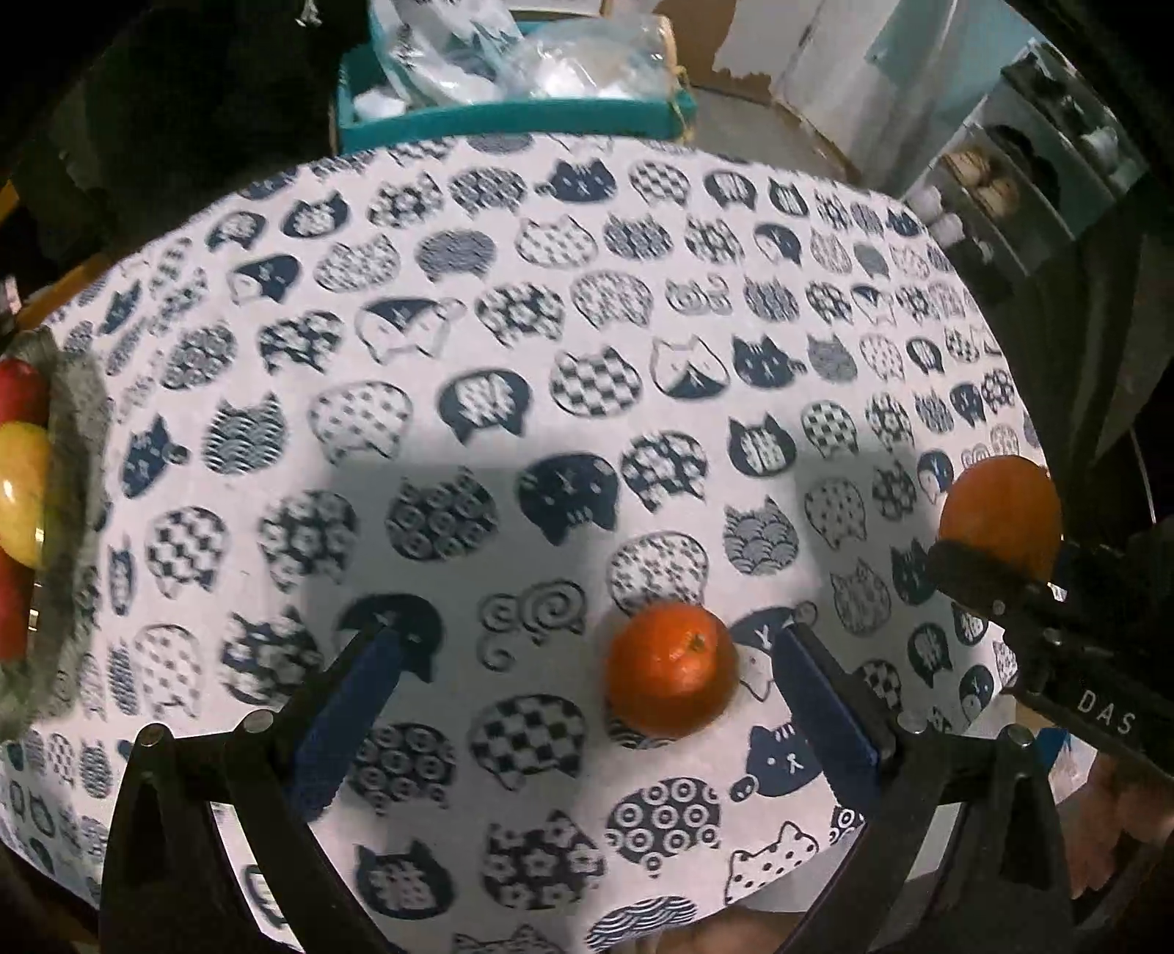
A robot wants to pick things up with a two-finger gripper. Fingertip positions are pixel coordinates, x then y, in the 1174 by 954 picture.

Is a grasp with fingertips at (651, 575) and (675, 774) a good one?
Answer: Yes

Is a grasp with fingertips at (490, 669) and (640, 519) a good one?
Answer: No

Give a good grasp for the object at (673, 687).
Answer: [[641, 586], [684, 762]]

